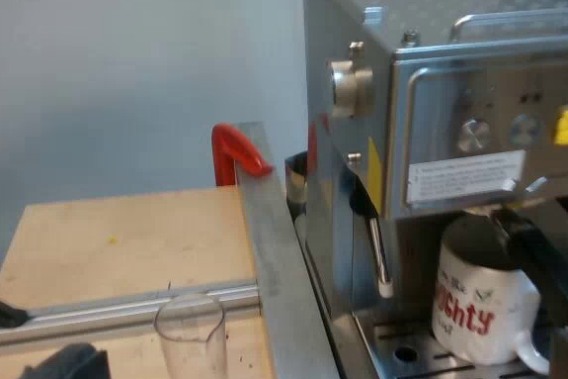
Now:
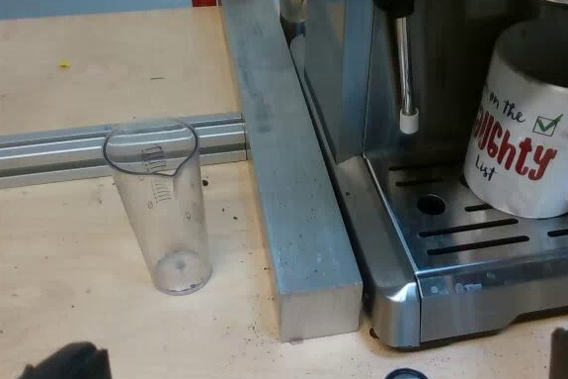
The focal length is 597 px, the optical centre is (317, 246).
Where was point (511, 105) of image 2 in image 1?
[456, 280]
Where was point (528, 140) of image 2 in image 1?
[472, 306]
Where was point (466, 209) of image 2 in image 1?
[434, 357]
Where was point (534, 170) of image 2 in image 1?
[481, 328]
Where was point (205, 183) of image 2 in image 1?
[227, 337]
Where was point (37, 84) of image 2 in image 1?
[90, 257]
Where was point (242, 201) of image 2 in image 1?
[256, 351]
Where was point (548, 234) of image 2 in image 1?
[499, 377]
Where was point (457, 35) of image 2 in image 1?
[417, 226]
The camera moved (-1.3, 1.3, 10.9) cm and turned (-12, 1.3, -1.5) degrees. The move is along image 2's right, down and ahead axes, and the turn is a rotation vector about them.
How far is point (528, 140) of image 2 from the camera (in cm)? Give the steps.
Match in image 1: (472, 306)
Lens distortion: small
Without the rotation = (472, 306) rotated by (12, -1.3, 1.5) degrees = (458, 184)
Shift in x = 458 - 528 = -70 px
Pixels from centre = 458 - 317 = 141 px
Depth = (focal length * move right - pixels from centre * move ahead) / shift = (597 * (-1.3) - 141 * 10.9) / (-70) = (-776.1 - 1536.9) / (-70) = -2313 / (-70) = 33.0 cm
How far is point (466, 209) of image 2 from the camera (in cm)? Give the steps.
Match in image 1: (434, 357)
Lens distortion: small
Without the rotation = (434, 357) rotated by (12, -1.3, 1.5) degrees = (417, 233)
Shift in x = 417 - 466 = -49 px
Pixels from centre = 417 - 317 = 100 px
Depth = (focal length * move right - pixels from centre * move ahead) / shift = (597 * (-1.3) - 100 * 10.9) / (-49) = (-776.1 - 1090) / (-49) = -1866.1 / (-49) = 38.1 cm
